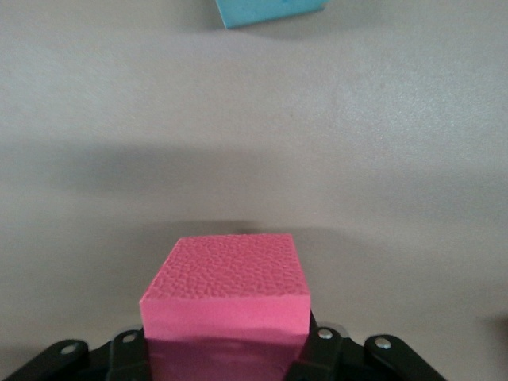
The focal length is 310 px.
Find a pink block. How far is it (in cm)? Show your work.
Pixel: (225, 305)
Edge pixels: (140, 307), (309, 307)
Span in the image = 309 - 140 = 169 px
Real span ≈ 5.9 cm
Depth = focal length · real span / span in the image = 310 · 5.9 / 169 = 10.8 cm
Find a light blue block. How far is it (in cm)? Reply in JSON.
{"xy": [236, 12], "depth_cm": 16.0}
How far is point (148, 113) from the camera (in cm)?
19.5
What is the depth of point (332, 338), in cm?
11.1
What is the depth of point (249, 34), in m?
0.18
